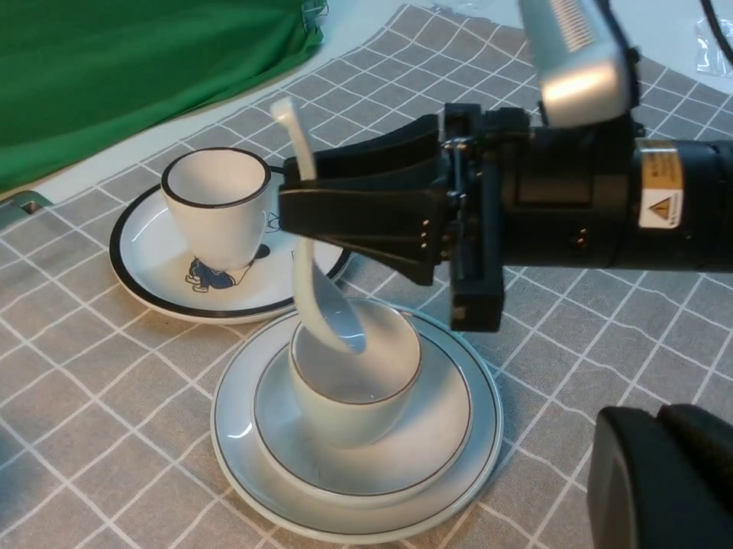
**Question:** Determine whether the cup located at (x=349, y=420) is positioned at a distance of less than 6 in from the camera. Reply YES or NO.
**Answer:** NO

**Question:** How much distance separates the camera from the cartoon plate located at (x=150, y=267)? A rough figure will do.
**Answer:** 54 cm

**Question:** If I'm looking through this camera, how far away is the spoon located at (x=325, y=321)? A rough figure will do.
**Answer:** 34 cm

